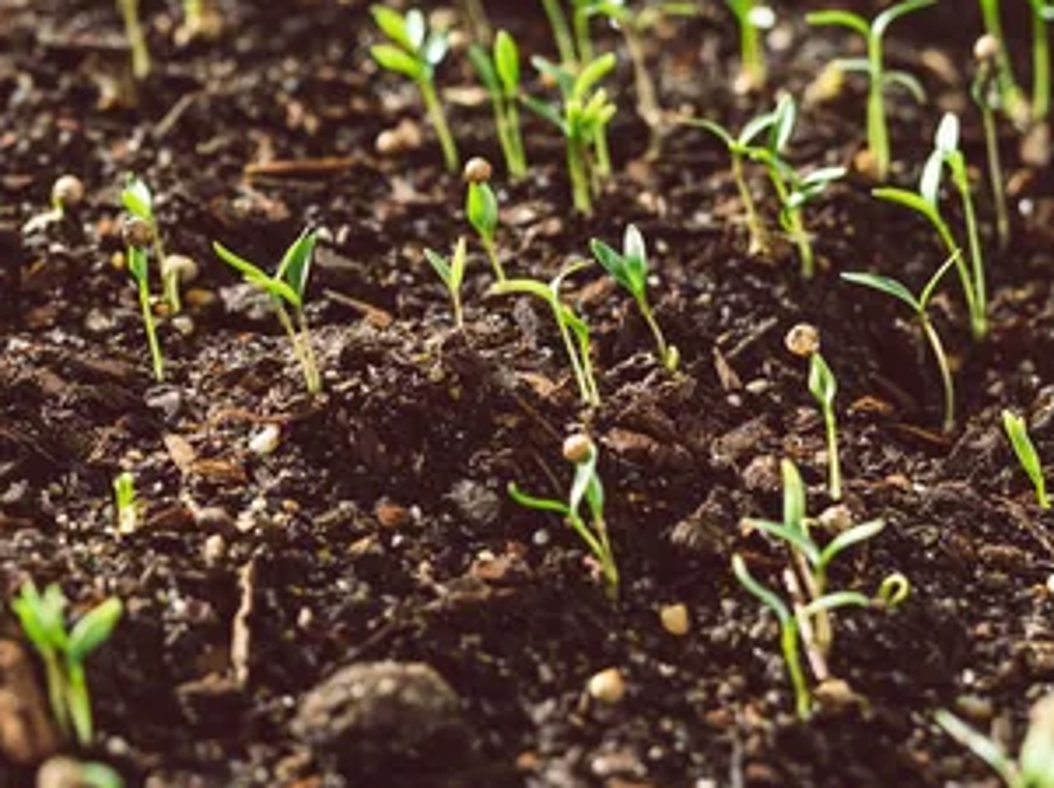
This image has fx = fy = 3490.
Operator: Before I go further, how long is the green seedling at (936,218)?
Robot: 30 mm
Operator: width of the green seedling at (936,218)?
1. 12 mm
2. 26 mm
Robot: 1
